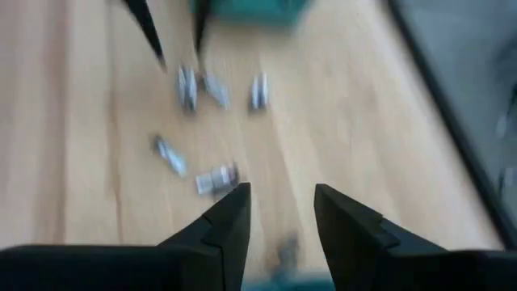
> Wider than 1cm? I mean the small battery. (yes/no)
Yes
> How much length does the small battery have?
5cm
> Camera-to-small battery range?
29cm
